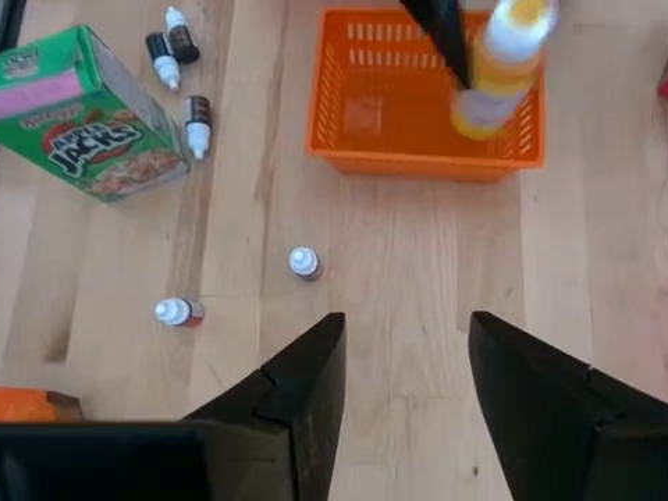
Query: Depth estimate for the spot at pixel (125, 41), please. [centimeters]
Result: 39.2
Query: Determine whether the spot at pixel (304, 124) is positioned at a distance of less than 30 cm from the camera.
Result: No.
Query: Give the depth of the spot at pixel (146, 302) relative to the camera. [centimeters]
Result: 34.0
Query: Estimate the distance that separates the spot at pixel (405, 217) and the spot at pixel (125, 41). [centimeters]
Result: 28.2
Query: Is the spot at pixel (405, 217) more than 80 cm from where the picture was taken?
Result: No.
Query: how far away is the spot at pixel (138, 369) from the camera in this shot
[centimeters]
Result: 33.0
